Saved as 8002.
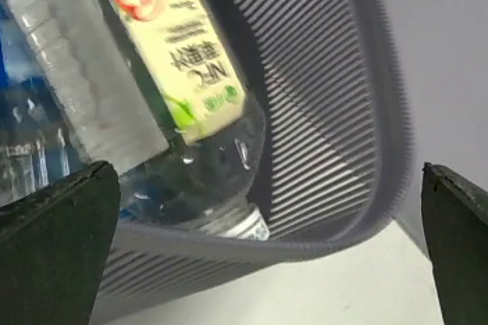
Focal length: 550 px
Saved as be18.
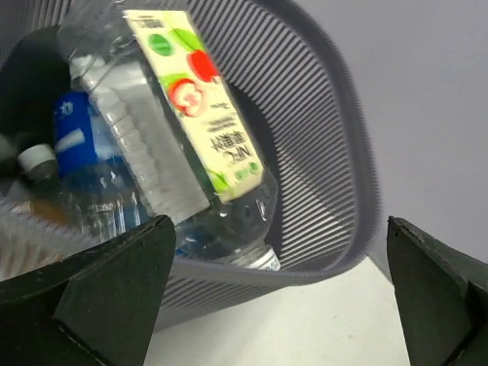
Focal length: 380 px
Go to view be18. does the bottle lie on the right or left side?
Left.
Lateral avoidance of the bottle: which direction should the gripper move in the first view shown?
Right.
